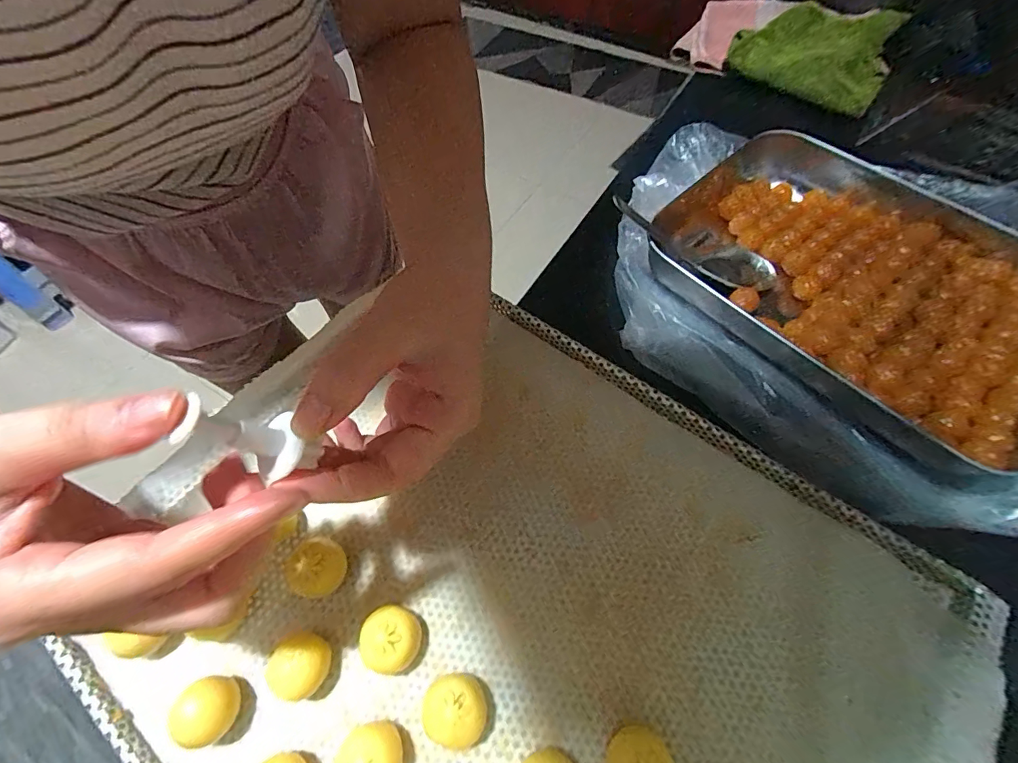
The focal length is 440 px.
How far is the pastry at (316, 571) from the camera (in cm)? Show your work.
Edges: (284, 567), (349, 567)
Actual size ≈ 3.4 cm
Apparent size = 349 - 284 = 65 px
Distance = focal length * actual size / apparent size = 440 * 3.4 / 65 = 23.0 cm
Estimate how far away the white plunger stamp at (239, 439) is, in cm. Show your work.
Edges: (184, 414), (302, 458)
Actual size ≈ 4.3 cm
Apparent size = sqrt((302 - 184)^2 + (458 - 414)^2) = 126 px
Distance = focal length * actual size / apparent size = 440 * 4.3 / 126 = 15.0 cm
